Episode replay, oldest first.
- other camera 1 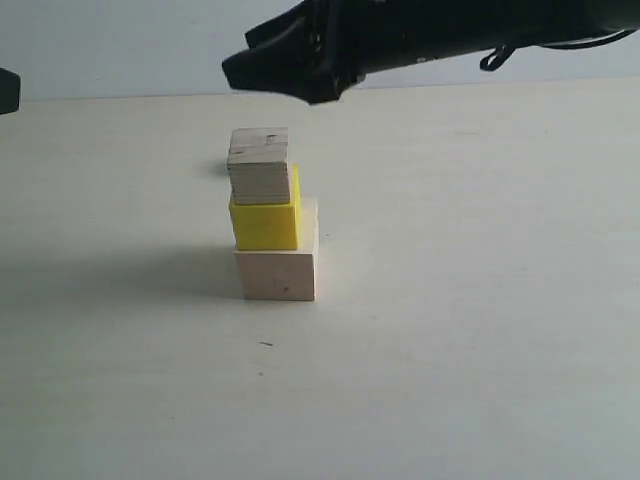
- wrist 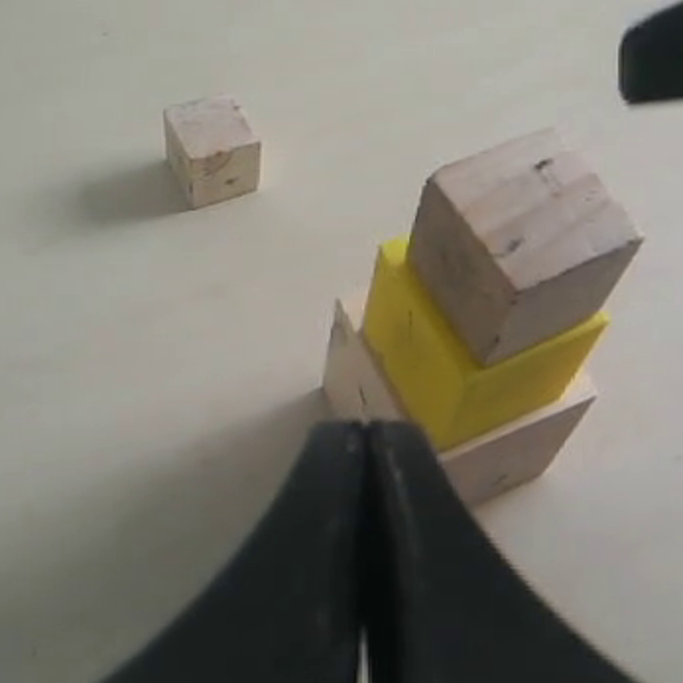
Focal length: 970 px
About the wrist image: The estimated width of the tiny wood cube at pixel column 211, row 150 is 4.9 cm.
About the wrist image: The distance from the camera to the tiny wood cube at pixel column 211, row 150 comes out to 49.0 cm.
